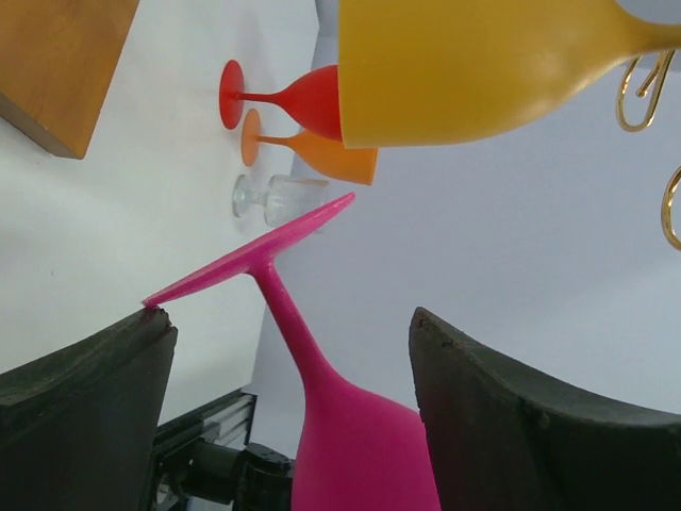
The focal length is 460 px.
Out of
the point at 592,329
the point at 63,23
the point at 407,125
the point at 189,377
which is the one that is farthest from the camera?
the point at 592,329

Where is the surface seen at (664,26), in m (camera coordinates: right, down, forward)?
(0.123, -0.087, 0.186)

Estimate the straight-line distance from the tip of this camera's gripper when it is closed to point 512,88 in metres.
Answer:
0.11

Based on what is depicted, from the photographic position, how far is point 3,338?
23.3cm

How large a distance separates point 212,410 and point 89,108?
0.48 meters

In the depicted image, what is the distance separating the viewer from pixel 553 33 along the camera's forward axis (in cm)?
16.7

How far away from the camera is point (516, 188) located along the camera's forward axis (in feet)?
2.92

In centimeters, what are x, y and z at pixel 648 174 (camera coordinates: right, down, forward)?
(55.8, -14.8, 88.3)

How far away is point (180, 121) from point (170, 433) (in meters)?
0.33

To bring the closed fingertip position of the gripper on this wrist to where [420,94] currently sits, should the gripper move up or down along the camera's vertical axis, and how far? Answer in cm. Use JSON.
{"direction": "up", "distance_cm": 7.7}

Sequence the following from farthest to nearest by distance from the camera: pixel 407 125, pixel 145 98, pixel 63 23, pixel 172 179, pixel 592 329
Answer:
pixel 592 329 > pixel 172 179 > pixel 145 98 > pixel 63 23 > pixel 407 125

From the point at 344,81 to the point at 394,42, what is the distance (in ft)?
0.07

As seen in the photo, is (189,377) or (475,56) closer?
(475,56)

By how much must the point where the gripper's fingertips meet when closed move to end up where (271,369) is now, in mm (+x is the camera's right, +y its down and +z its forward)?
(-114, 197, 712)

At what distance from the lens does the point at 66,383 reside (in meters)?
0.08

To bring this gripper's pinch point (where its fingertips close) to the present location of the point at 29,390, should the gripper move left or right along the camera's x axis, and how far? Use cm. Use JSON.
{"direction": "left", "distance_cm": 3.7}

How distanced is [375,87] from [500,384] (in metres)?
0.12

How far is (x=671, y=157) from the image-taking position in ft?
2.90

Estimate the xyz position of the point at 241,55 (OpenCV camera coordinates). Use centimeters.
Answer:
(-11.5, -22.9, 52.2)

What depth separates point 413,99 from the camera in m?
0.17

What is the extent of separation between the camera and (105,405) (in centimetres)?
9.6

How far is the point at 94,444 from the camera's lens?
9.1cm

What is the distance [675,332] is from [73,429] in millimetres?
993

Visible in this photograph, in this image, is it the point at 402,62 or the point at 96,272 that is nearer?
the point at 402,62

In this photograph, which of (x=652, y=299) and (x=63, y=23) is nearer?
(x=63, y=23)

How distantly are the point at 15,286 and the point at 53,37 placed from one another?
0.13 metres

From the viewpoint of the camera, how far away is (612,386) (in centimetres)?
83.2
